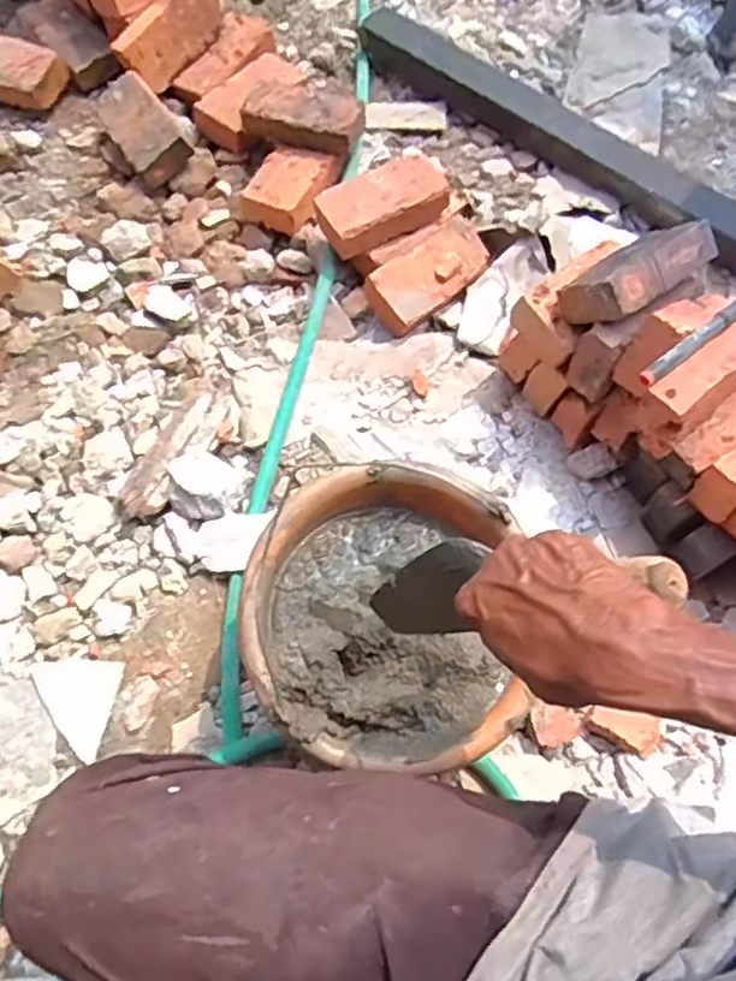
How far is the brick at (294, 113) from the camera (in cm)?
95.8
